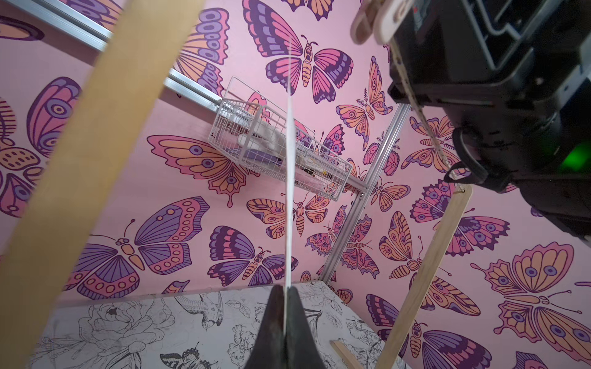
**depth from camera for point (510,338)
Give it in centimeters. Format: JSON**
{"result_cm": 51.6}

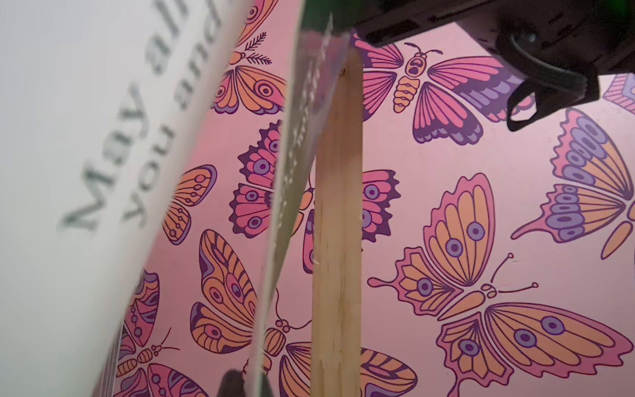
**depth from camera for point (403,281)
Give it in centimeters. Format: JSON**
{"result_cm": 49.7}

